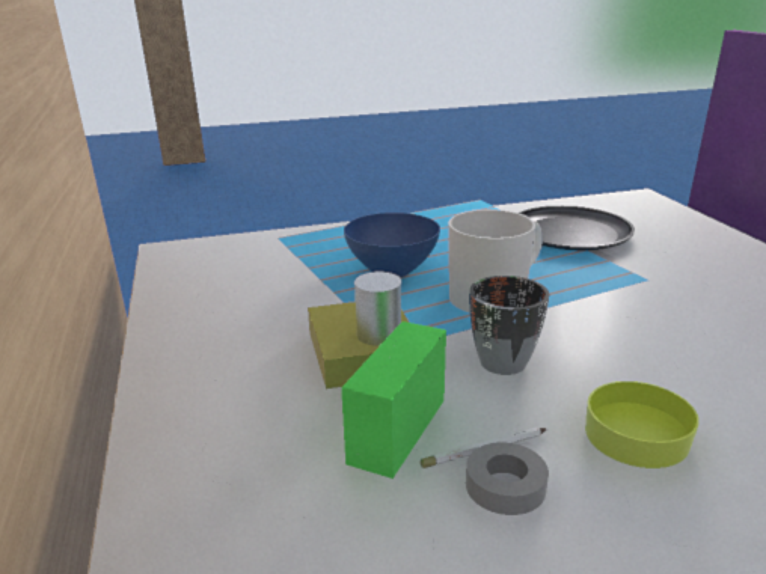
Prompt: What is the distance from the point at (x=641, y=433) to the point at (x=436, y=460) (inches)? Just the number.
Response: 7.1

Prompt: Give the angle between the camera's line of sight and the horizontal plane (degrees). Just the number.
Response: 25

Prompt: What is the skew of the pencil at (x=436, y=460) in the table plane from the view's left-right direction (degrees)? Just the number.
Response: 22

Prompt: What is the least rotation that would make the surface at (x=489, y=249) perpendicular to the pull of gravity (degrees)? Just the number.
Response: 89

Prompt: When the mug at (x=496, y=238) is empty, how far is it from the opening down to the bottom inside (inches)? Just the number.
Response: 3.7

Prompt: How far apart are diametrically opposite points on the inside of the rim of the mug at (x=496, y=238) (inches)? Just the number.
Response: 3.7

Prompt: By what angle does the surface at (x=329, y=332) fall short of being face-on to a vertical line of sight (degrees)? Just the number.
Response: 0

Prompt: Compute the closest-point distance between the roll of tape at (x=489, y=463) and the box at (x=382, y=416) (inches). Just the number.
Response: 2.1

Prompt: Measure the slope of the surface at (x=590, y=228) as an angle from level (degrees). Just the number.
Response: 1

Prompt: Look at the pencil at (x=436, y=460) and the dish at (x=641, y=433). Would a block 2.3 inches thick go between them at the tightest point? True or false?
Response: false

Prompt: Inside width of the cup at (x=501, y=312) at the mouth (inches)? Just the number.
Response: 2.7

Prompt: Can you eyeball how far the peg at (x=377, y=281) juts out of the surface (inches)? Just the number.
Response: 2.3

